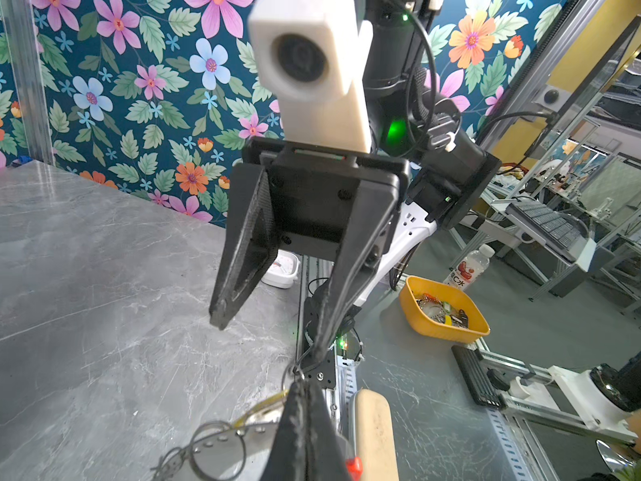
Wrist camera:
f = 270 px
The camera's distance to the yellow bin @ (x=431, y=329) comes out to 70 centimetres.
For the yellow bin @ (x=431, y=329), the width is 26 centimetres.
